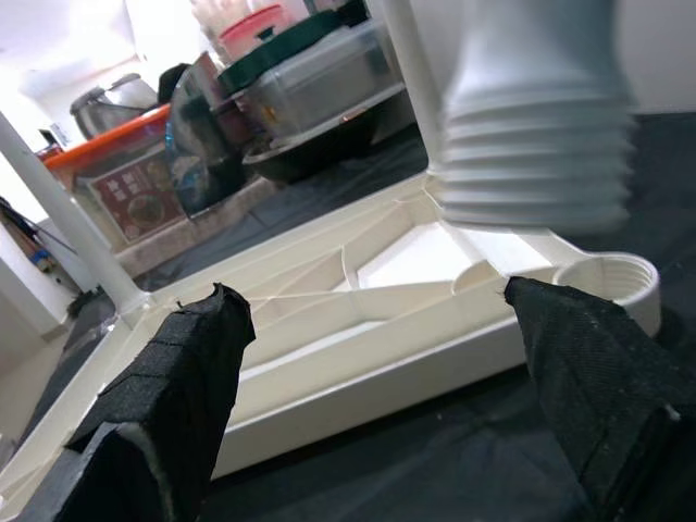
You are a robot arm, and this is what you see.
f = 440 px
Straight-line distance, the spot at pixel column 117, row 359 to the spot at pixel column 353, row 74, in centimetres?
69 cm.

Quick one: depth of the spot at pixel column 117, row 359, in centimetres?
49 cm.

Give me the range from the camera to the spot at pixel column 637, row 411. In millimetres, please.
63 mm.

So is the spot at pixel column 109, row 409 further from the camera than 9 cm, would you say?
No.

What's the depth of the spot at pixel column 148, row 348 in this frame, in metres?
0.07 m.

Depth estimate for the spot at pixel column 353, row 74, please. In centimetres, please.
89 cm.

